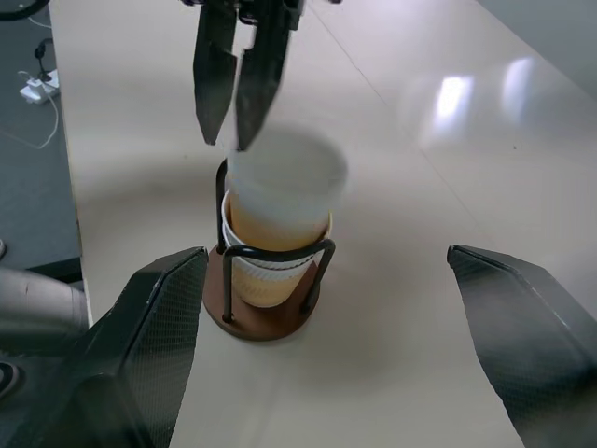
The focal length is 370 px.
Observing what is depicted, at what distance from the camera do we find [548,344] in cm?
6.5

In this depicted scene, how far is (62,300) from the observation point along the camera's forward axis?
407 millimetres

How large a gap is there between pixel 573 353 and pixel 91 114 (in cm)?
46.6

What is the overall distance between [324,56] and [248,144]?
0.409m

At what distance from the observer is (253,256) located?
215mm

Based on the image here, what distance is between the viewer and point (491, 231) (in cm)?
40.2

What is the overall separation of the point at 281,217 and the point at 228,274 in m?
0.071

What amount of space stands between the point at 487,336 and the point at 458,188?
1.265 feet

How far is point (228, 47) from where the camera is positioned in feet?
0.624

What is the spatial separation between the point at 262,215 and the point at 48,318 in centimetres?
33.2

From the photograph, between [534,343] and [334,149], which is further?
[334,149]

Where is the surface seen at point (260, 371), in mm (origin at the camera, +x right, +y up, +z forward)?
(-26, -115, 285)

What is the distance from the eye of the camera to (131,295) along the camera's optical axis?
0.231ft

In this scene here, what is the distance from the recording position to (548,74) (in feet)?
2.069

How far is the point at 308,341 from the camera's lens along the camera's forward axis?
0.999 feet

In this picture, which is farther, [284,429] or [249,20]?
[284,429]

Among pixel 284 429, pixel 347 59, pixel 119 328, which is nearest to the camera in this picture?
pixel 119 328

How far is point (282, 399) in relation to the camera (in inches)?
10.91

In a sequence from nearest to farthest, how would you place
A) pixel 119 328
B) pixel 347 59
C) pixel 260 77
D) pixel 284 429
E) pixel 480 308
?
1. pixel 119 328
2. pixel 480 308
3. pixel 260 77
4. pixel 284 429
5. pixel 347 59

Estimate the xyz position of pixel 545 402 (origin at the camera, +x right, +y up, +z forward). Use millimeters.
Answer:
(46, -32, 66)

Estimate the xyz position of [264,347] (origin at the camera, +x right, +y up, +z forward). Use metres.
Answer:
(-0.024, -0.100, 0.296)

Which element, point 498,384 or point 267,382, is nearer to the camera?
point 498,384

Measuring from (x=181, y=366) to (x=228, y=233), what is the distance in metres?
0.154
